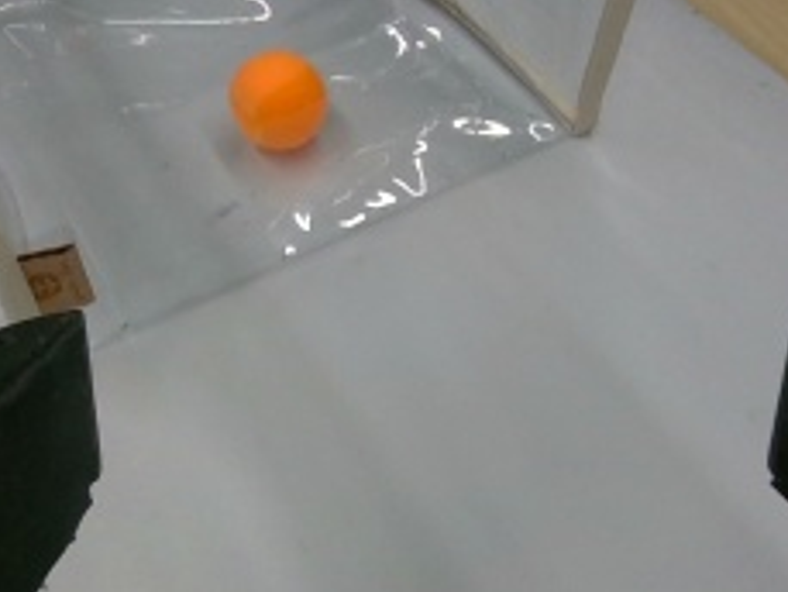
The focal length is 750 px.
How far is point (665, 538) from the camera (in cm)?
23.6
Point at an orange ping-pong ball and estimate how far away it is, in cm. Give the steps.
Pixel: (277, 87)
Opposite edges: (278, 53), (278, 149)
Size in the image = 149 - 53 = 96 px
Physical size ~ 3.8 cm
Depth = focal length * physical size / size in the image = 750 * 3.8 / 96 = 29.7 cm
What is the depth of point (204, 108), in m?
0.335
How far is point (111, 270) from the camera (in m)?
0.288
